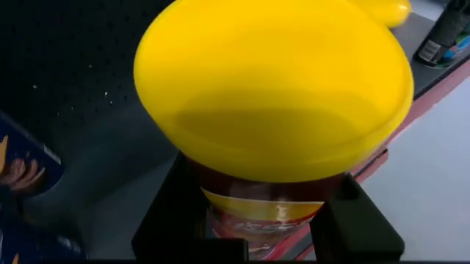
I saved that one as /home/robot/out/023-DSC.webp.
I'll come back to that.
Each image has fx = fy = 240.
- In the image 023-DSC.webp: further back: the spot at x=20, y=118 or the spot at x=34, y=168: spot at x=20, y=118
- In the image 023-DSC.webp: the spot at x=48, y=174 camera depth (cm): 31.3
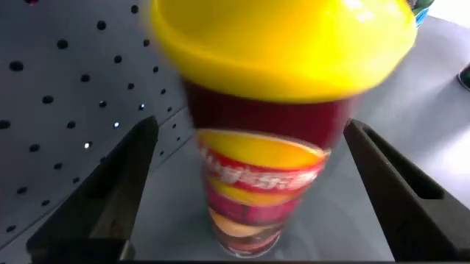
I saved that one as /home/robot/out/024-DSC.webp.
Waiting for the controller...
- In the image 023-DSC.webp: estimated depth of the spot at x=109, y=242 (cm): 27.7
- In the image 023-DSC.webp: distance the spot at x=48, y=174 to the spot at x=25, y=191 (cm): 3.0
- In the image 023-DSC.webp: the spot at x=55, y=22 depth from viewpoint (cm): 30.7
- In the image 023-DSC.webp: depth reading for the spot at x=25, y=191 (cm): 30.0
